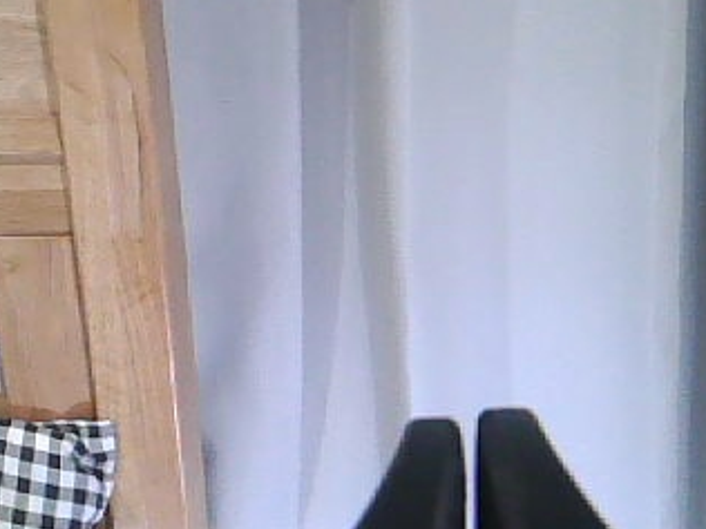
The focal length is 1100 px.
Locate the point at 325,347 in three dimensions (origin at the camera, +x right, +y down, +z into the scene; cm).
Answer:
(-2.2, 6.9, 93.8)

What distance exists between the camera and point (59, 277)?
2.653 ft

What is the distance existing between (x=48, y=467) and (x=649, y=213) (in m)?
0.490

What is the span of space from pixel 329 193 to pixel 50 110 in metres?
0.237

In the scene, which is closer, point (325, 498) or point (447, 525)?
point (447, 525)

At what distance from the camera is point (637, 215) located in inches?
34.26

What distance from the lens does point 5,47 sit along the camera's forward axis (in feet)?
2.457

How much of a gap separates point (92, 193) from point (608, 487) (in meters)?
0.488

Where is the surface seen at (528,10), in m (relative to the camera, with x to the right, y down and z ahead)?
(0.135, -0.196, 0.838)

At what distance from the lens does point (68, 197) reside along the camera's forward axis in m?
0.782

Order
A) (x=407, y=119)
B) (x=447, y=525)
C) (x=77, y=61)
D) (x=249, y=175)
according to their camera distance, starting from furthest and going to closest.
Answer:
1. (x=249, y=175)
2. (x=407, y=119)
3. (x=77, y=61)
4. (x=447, y=525)

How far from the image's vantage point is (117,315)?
80.7cm

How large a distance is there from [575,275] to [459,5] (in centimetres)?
23.8

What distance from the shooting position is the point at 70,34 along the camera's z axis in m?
0.732

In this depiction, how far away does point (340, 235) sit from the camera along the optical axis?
90.9 centimetres

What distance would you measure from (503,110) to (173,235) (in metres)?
0.271

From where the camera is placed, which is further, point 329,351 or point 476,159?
point 329,351

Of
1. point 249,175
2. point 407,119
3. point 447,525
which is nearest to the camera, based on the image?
point 447,525

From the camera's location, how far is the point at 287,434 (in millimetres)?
953

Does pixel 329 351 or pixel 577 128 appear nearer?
pixel 577 128

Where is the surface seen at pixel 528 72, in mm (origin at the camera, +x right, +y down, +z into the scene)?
(137, -150, 851)

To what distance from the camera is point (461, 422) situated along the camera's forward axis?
0.892 m

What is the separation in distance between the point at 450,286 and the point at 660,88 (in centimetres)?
22.6
